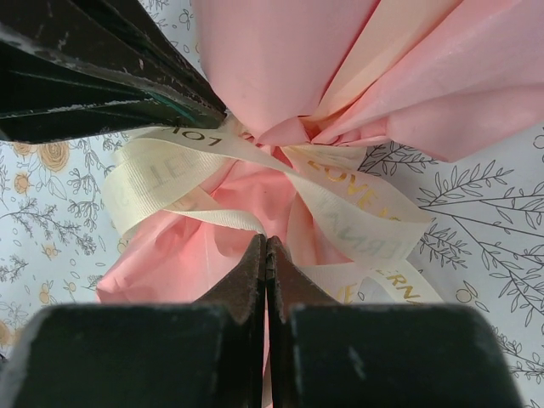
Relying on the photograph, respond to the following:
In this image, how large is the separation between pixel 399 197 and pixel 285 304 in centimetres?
8.8

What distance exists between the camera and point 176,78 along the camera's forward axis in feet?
0.387

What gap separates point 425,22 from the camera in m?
0.087

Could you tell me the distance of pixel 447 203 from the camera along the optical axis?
170 millimetres

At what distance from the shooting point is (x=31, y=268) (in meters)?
0.309

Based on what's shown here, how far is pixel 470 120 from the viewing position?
0.108 meters

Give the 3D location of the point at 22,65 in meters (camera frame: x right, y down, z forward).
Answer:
(-0.076, -0.043, 0.101)

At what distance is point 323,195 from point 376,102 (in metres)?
0.038

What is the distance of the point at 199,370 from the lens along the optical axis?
3.0 cm

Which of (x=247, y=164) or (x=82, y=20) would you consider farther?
(x=247, y=164)

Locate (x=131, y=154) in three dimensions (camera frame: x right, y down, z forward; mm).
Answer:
(-61, -22, 146)

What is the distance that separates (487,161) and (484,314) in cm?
7.8

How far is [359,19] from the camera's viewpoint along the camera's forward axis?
91 millimetres

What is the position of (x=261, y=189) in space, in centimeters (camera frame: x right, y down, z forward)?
(-0.4, -0.8, 15.8)

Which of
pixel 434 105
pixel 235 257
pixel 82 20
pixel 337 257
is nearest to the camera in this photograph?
pixel 82 20

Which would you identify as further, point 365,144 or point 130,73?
point 365,144

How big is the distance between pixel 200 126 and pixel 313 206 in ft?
0.201

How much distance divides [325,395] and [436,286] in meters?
0.172

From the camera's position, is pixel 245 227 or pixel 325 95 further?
pixel 245 227

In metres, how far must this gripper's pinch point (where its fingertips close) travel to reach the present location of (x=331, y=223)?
0.034

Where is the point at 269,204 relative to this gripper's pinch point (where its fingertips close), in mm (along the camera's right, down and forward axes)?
(2, -18, 8)

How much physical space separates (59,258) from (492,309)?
325 mm

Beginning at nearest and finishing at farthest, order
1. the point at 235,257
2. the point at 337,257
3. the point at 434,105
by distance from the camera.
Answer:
the point at 434,105
the point at 337,257
the point at 235,257

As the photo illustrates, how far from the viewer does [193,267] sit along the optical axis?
0.174 meters

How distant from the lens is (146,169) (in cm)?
14.4

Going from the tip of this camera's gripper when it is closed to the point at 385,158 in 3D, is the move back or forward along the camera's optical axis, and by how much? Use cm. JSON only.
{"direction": "forward", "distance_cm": 3.0}

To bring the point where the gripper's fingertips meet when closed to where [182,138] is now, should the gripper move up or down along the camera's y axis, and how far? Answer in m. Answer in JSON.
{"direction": "up", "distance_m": 0.046}
